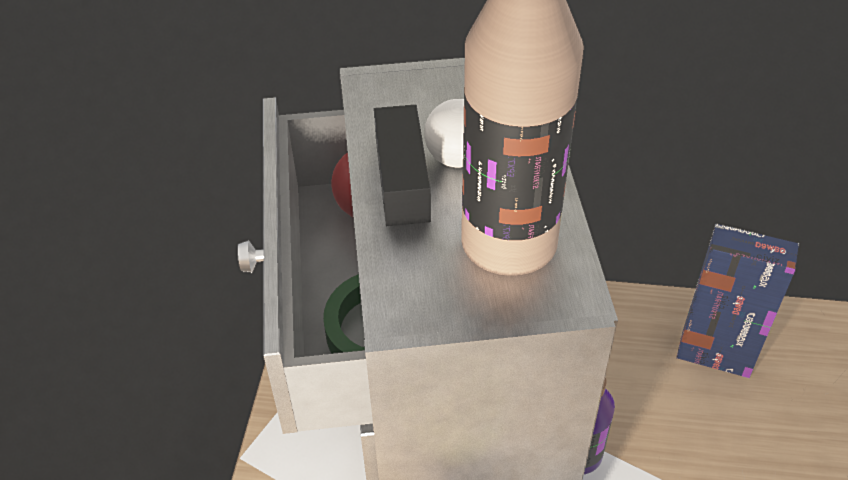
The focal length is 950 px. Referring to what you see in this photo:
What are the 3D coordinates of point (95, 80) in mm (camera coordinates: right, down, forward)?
(-911, -443, 2631)

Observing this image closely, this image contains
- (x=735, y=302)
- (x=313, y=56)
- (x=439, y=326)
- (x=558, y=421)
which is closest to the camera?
(x=439, y=326)

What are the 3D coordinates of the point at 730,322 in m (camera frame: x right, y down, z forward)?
(0.344, 0.093, 1.063)

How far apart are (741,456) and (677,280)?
109.5 cm

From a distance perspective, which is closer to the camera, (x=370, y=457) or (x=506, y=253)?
(x=506, y=253)

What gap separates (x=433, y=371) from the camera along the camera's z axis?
0.705m

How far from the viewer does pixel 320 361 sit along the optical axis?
715 mm

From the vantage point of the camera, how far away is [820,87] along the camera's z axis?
8.395ft

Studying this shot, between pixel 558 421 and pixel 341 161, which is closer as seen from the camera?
pixel 558 421

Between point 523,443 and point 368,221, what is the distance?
229 millimetres

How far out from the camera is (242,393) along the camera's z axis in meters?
1.935

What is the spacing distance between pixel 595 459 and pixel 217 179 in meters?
1.556

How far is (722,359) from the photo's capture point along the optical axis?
1113mm

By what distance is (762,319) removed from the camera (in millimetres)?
1042

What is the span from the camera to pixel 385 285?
719 millimetres

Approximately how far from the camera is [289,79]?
2620 mm

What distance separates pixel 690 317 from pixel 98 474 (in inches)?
48.78
